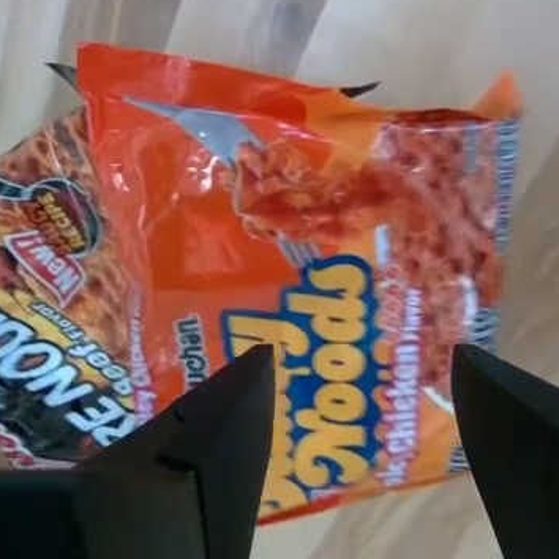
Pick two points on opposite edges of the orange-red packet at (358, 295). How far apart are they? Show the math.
Real span ~ 10.6 cm
Endpoints: (129, 277), (496, 307)
Apparent span = sqrt((496 - 129)**2 + (307 - 277)**2) = 368 px
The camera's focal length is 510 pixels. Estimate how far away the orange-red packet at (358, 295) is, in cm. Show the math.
Depth = focal length * real span / apparent span = 510 * 10.6 / 368 = 14.7 cm
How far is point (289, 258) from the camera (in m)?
0.14
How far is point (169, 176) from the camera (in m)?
0.13
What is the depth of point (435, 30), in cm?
16.0
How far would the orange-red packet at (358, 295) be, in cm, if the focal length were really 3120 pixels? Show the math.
Depth = focal length * real span / apparent span = 3120 * 10.6 / 368 = 89.9 cm
